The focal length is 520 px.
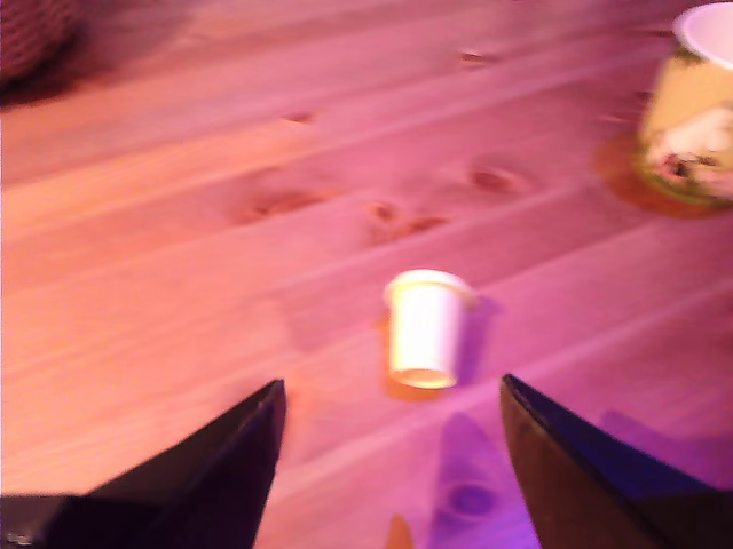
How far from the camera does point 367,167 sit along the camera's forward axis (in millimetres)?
325

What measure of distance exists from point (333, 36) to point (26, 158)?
25.3 centimetres

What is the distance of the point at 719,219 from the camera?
0.289 meters

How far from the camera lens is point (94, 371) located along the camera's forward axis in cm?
23.4

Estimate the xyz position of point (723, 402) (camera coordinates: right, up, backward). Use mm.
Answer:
(150, -54, -219)

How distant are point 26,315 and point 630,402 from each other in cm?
28.0

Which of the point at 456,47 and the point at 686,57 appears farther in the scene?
the point at 456,47

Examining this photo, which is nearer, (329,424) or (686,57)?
(329,424)

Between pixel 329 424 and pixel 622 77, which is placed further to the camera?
pixel 622 77

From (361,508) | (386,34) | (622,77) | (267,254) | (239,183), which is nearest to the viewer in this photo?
(361,508)

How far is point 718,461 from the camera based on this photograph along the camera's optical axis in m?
0.203

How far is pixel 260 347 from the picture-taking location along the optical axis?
0.240 metres

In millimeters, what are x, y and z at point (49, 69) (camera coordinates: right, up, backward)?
(-245, 161, -406)

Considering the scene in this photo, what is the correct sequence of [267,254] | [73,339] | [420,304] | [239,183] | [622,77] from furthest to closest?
[622,77] → [239,183] → [267,254] → [73,339] → [420,304]

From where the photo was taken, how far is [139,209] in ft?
0.993

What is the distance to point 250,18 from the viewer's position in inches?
18.36

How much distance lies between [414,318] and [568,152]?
18.4 centimetres

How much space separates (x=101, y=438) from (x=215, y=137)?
20.9cm

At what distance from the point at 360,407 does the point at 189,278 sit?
115 mm

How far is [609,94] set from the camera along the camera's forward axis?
0.374m

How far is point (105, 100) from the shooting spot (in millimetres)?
380

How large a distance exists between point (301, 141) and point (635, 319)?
0.735 feet

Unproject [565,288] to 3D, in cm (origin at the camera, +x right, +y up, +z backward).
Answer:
(9.9, -0.7, -26.0)
